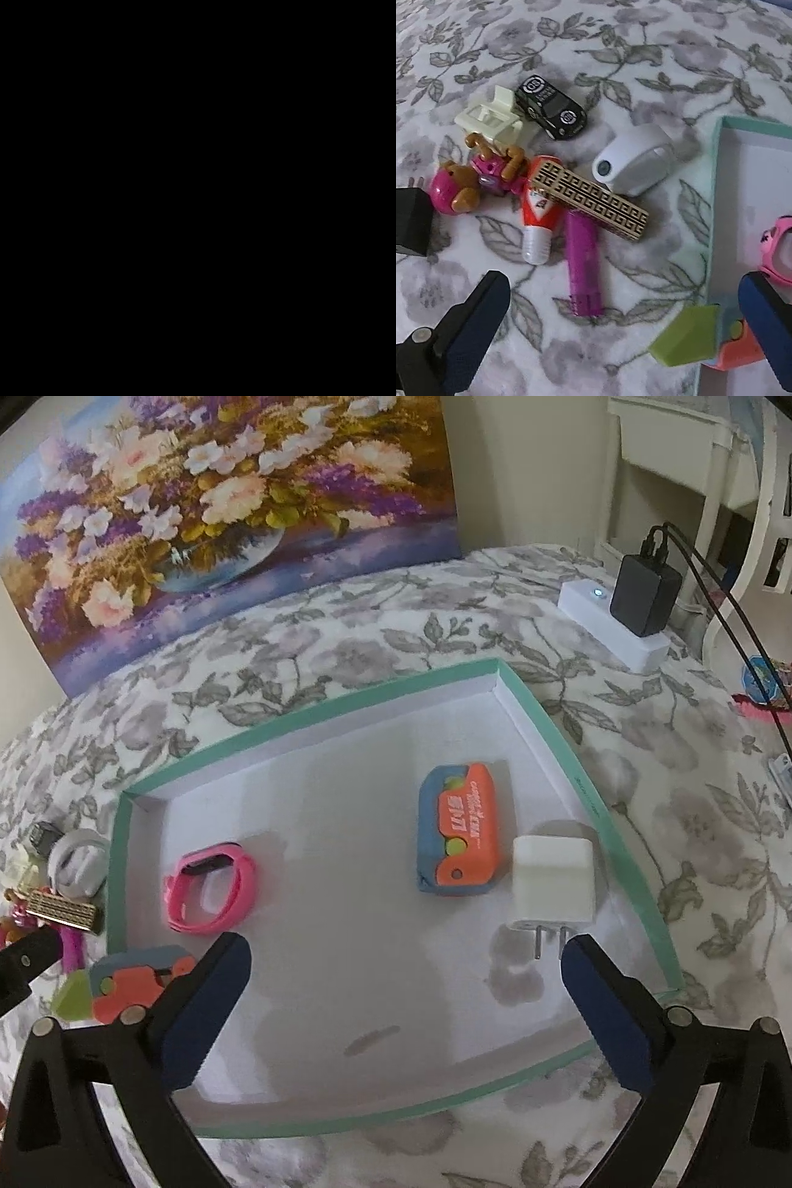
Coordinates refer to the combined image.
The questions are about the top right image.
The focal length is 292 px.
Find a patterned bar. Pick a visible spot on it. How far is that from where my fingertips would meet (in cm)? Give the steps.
Where the fingertips would meet: at (621, 269), depth ≈ 13.1 cm
Patterned bar: at (591, 202), depth ≈ 18.6 cm
Forward = object depth − fingertip depth = 18.6 − 13.1 = 5.5 cm
Right of the fingertips ≈ -2.0 cm
Down from the fingertips ≈ -2.9 cm
Straight-line distance = √(forward² + right² + down²) = √(5.5² + (-2.0)² + (-2.9)²) = 6.5 cm
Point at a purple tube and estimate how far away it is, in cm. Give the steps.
Position in the image: (583, 264)
Edges: (567, 264), (599, 262)
Apparent size = √((599 − 567)² + (264 − 262)²) = 32 px
Physical size ≈ 2.1 cm
Depth = focal length × physical size / apparent size = 292 × 2.1 / 32 = 19.2 cm
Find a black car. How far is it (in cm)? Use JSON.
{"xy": [552, 105], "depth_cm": 22.1}
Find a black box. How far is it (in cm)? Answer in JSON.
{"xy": [403, 222], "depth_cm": 18.0}
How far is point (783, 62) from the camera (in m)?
0.262
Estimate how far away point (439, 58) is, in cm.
29.1
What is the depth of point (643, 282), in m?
0.189
